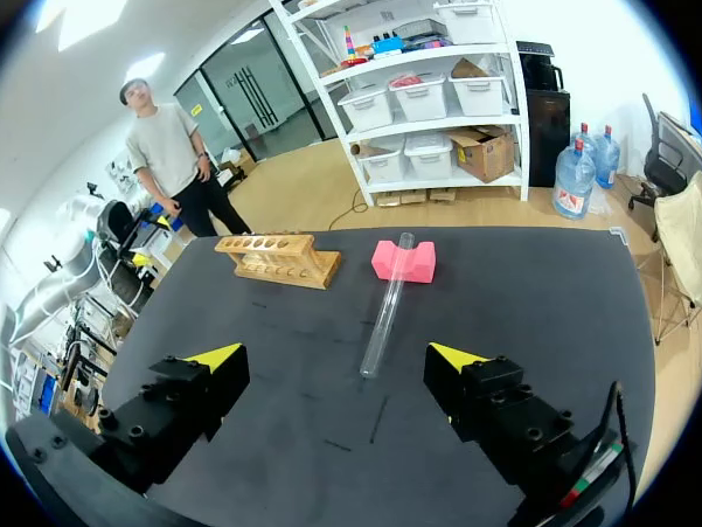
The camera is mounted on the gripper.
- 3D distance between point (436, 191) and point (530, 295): 151 centimeters
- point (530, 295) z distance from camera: 25 centimeters
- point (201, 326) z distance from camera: 43 centimeters
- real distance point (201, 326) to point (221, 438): 25 centimeters
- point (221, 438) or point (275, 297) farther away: Point (275, 297)
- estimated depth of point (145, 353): 44 centimeters
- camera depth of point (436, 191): 161 centimeters
